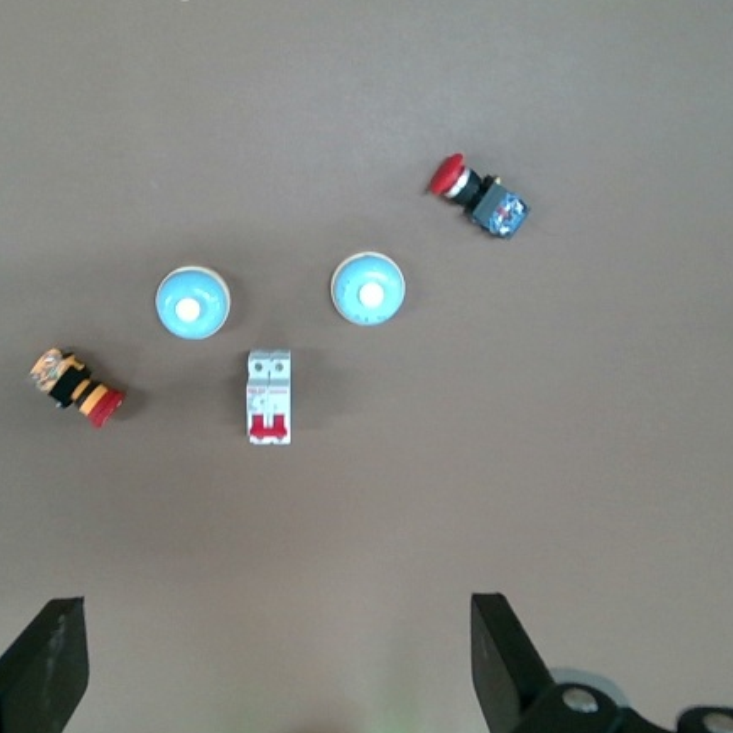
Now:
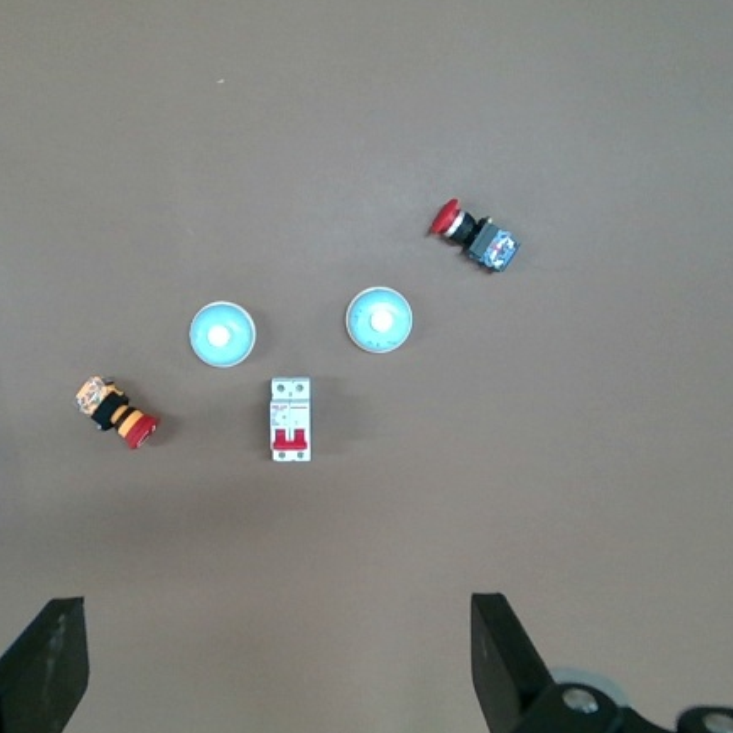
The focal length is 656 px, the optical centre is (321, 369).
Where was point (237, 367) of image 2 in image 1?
[209, 339]
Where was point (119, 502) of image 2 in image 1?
[84, 479]
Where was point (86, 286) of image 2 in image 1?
[35, 245]
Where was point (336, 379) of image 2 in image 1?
[320, 351]
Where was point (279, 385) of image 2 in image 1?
[256, 364]
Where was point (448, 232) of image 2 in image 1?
[450, 192]
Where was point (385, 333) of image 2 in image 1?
[375, 308]
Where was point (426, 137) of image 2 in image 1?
[429, 76]
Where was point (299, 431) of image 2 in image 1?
[279, 416]
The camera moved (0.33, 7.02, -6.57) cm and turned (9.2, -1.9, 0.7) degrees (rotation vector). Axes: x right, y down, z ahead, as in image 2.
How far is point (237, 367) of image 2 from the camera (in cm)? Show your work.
In image 1: (209, 339)
Lens distortion: small
Corrected for the turn = (209, 339) rotated by (-9.2, 1.9, -0.7) degrees = (231, 446)
Shift in y = 446 − 367 = 79 px
Pixels from centre = 446 − 369 = 77 px
Depth = (focal length × move down − pixels from centre × move ahead) / shift = (656 × 7.02 − 77 × (-6.57)) / 79 = (4605.12 − (-505.89)) / 79 = 5111.01 / 79 = 64.7 cm
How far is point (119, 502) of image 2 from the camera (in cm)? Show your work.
In image 1: (84, 479)
Lens distortion: small
Corrected for the turn = (84, 479) rotated by (-9.2, 1.9, -0.7) degrees = (101, 592)
Shift in y = 592 − 502 = 90 px
Pixels from centre = 592 − 369 = 223 px
Depth = (focal length × move down − pixels from centre × move ahead) / shift = (656 × 7.02 − 223 × (-6.57)) / 90 = (4605.12 − (-1465.11)) / 90 = 6070.23 / 90 = 67.4 cm
